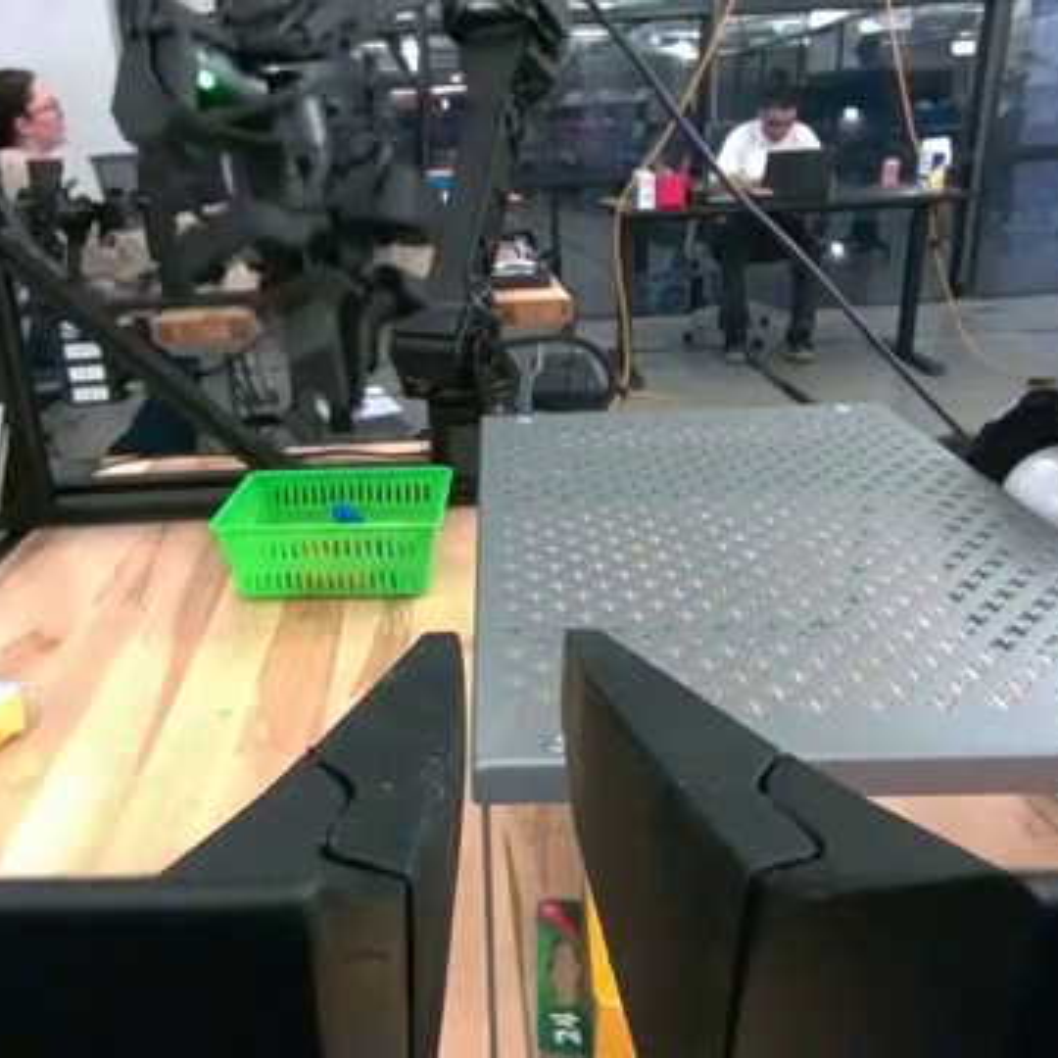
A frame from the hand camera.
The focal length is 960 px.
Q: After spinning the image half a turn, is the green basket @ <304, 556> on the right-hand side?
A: Yes
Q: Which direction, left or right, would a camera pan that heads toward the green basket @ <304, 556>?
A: Left
